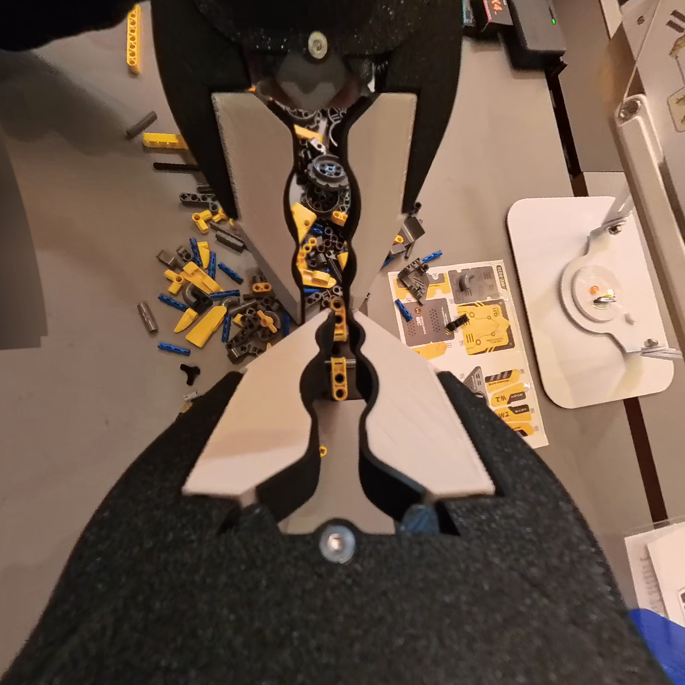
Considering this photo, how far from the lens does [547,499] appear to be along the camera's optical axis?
0.204 feet

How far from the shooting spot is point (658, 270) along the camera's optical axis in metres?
0.205

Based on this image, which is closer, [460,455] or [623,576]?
[460,455]

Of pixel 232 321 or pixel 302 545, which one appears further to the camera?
pixel 232 321

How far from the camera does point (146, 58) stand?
294mm

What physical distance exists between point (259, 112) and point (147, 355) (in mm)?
216

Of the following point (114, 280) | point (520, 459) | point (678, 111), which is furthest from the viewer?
point (114, 280)

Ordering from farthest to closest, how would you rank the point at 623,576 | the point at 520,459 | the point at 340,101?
the point at 623,576 > the point at 340,101 > the point at 520,459

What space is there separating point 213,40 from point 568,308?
36.3cm

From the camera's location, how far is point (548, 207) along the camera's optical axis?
0.347 m

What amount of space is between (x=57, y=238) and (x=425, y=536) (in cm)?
33.8

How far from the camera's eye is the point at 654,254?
20.5 centimetres

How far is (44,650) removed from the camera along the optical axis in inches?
1.73

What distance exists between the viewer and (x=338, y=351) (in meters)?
0.173

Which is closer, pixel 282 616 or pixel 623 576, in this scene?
pixel 282 616

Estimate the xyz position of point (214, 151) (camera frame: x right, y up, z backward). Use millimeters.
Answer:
(-44, 67, -112)

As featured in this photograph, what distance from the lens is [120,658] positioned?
0.133ft

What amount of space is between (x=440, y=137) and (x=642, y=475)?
1.319ft

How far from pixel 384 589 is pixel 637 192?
0.939 feet

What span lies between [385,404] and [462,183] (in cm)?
33.4

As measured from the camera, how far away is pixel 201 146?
0.362 ft

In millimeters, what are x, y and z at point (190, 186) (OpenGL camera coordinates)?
(-135, 139, -284)

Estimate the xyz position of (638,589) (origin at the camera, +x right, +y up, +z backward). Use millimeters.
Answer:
(288, -239, -301)
